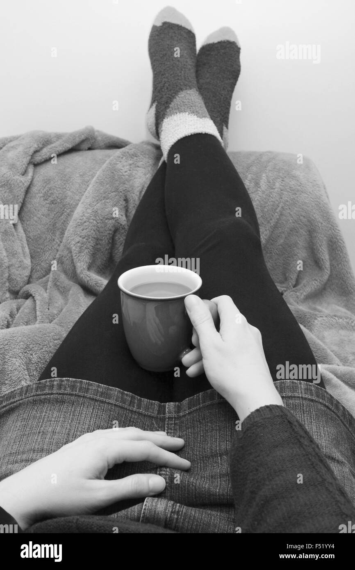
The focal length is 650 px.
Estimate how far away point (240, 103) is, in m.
1.214
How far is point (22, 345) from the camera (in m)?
0.774
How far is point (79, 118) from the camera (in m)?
1.207
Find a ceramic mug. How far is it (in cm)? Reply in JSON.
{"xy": [157, 313], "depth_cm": 60.3}
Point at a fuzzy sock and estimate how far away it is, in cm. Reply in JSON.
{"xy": [175, 83], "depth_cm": 110.3}
